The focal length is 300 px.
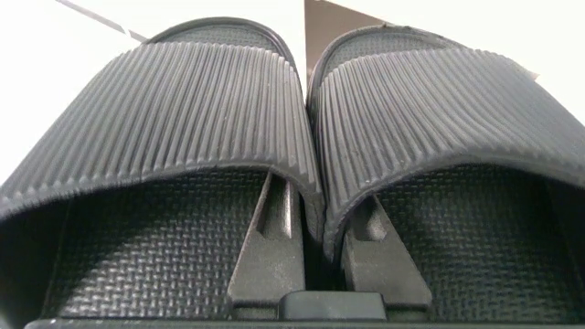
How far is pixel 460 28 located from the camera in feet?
1.197

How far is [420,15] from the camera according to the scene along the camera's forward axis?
380 millimetres

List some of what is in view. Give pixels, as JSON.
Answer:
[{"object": "black slippers", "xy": [303, 128]}]

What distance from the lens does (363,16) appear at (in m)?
0.385
